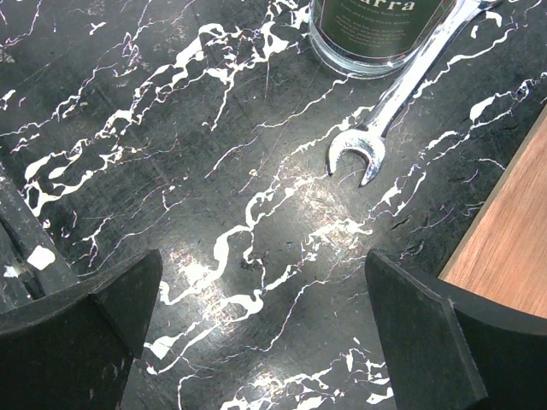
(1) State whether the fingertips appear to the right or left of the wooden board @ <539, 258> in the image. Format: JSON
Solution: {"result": "left"}
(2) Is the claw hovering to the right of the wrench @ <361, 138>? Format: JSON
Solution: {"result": false}
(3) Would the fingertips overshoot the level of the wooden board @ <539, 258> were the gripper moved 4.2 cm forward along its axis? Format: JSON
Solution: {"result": false}
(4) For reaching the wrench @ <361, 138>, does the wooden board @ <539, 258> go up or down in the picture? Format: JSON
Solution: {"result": "up"}
